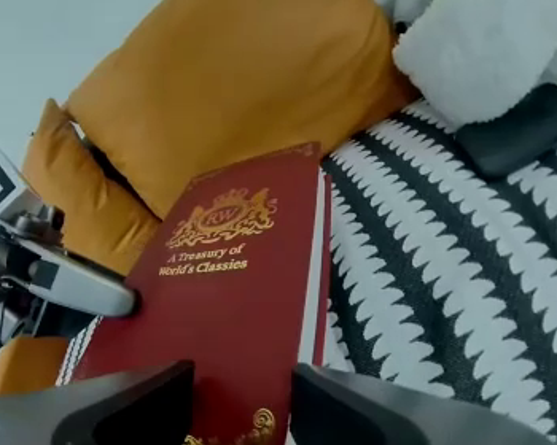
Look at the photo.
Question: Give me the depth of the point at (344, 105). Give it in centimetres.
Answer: 32.9 centimetres.

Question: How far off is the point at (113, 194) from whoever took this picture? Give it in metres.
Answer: 0.356 metres.

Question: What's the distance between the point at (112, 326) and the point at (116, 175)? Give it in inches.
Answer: 13.6 inches.

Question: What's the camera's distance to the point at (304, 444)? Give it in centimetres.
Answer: 6.9 centimetres.

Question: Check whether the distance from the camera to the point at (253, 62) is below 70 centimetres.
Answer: Yep.

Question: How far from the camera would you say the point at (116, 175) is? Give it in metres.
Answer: 0.374 metres.

